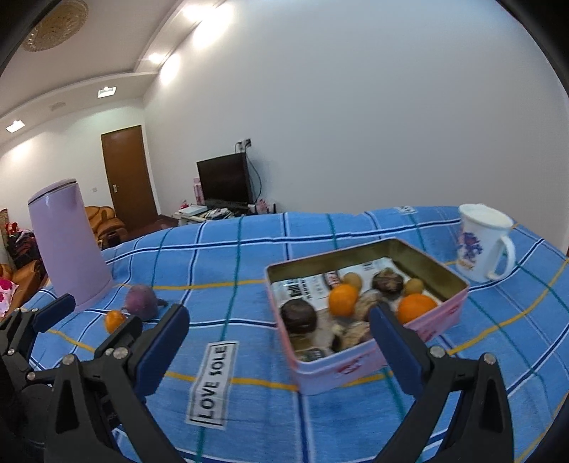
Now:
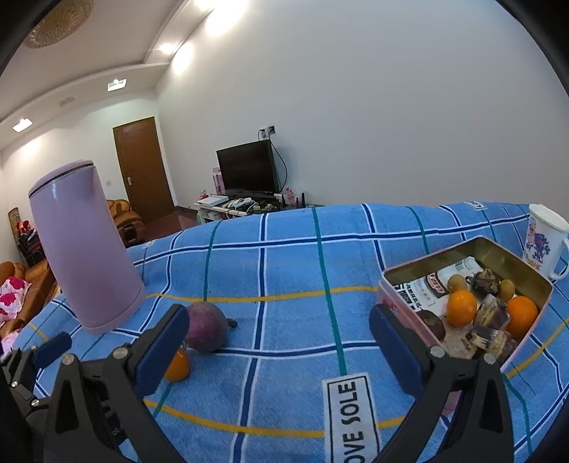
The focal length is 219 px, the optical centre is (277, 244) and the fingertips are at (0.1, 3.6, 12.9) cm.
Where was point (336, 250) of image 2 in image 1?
[251, 251]
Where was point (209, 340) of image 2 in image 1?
[142, 310]
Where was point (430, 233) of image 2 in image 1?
[342, 236]
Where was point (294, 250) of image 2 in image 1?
[219, 251]
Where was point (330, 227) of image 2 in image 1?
[249, 233]
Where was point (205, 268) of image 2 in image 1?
[154, 264]
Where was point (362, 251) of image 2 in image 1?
[273, 252]
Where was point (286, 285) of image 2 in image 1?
[207, 278]
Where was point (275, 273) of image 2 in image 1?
[201, 268]
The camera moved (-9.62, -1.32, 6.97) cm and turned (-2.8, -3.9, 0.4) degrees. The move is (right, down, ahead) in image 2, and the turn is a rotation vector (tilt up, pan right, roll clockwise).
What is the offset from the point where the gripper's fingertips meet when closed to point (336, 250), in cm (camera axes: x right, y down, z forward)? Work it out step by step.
Same point in image 1: (251, 251)
Lens distortion: small
With the camera's turn undone = (251, 251) rotated by (2.8, 3.9, -0.4) degrees = (266, 240)
Shift in x = 266 - 336 = -70 px
Pixels from centre = 266 - 277 = -11 px
Depth = (focal length * move right - pixels from centre * move ahead) / shift = (219 * (-9.62) - (-11) * 6.97) / (-70) = (-2106.78 - (-76.67)) / (-70) = -2030.11 / (-70) = 29.0 cm
Right of the camera: about 8.0 cm
Down from the camera: about 0.9 cm
From the fingertips = (right, down, depth) - fingertips = (8.0, 0.9, 29.0) - (0.1, 3.6, 12.9) = (7.9, -2.7, 16.1) cm
Between the fingers? no
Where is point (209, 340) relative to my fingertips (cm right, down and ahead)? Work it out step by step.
Same point in image 1: (142, 310)
Lens distortion: too large to triangulate
Depth: about 17.9 cm
Right of the camera: about -6.2 cm
Down from the camera: about 8.8 cm
From the fingertips = (right, down, depth) - fingertips = (-6.2, 8.8, 17.9) - (0.1, 3.6, 12.9) = (-6.3, 5.2, 5.0) cm
Between the fingers? no
